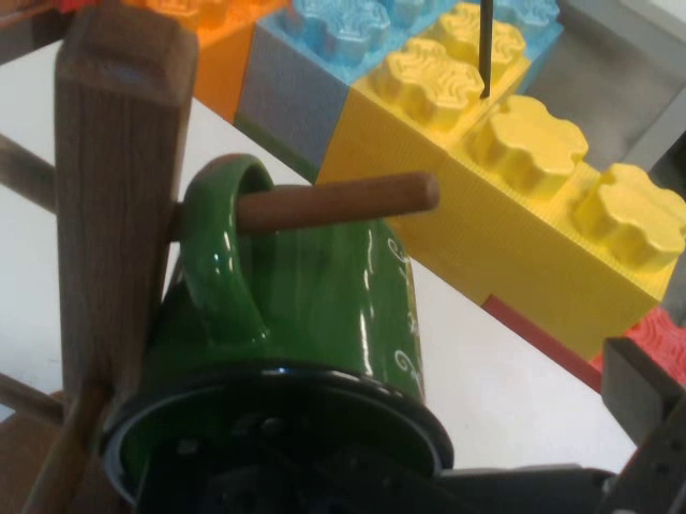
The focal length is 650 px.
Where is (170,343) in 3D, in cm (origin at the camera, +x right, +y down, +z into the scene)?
(-4.4, 2.2, 16.4)

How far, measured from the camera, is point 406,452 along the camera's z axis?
17.1 cm

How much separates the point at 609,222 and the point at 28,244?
2.016 feet

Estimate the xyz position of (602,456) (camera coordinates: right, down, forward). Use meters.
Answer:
(0.186, 0.145, 0.471)

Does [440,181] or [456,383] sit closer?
[456,383]

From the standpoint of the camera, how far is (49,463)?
167 mm

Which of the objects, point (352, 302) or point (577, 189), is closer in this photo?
point (352, 302)

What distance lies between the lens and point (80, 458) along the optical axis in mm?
174

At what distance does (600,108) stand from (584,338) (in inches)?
52.25

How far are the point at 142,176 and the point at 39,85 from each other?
1.475 ft

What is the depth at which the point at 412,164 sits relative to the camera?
2.702 ft

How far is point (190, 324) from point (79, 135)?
55mm

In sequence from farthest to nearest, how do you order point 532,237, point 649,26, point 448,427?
point 649,26 → point 532,237 → point 448,427

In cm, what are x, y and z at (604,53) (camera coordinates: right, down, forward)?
(86.0, -67.4, 216.6)

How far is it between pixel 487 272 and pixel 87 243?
75.4 cm

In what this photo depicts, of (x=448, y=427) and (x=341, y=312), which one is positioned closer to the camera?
(x=341, y=312)

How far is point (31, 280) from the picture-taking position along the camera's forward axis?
422 millimetres

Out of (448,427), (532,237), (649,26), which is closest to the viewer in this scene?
(448,427)

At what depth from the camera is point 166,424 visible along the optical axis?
156mm

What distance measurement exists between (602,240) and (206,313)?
71.6 cm

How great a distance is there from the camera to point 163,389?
0.149 metres

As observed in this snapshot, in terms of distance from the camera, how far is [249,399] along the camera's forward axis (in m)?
0.152

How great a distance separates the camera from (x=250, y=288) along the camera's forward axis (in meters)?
0.161
